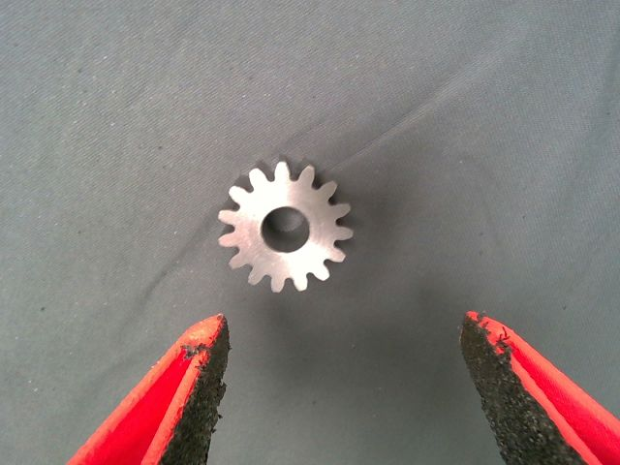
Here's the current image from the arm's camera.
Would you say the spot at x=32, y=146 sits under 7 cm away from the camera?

no

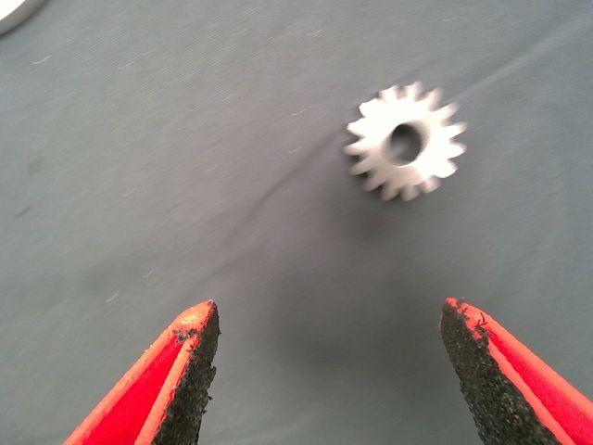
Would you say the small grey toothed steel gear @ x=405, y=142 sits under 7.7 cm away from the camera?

no

